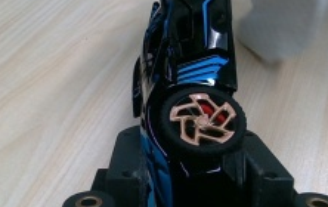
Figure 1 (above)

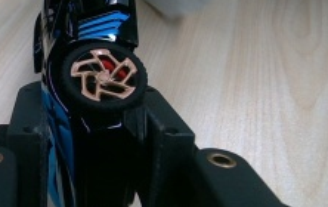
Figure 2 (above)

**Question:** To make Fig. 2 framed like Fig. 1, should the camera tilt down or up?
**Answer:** up

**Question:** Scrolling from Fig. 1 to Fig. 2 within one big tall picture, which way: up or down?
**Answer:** down

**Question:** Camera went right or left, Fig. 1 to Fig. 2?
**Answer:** right

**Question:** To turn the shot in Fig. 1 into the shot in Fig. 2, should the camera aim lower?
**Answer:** yes

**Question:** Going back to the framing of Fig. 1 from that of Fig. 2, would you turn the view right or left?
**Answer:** left

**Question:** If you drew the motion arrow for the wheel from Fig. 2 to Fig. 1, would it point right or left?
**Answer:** right

